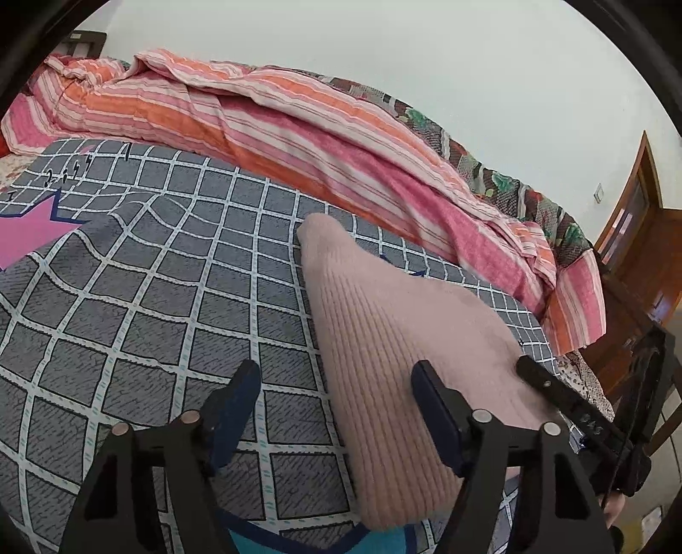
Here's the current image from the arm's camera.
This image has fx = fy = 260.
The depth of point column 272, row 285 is 227 millimetres.
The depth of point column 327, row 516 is 91 millimetres.
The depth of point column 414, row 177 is 391 millimetres.
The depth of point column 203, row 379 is 122 millimetres.
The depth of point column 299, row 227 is 306 millimetres.
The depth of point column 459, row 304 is 257 millimetres.
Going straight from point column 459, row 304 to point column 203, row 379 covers 244 millimetres.
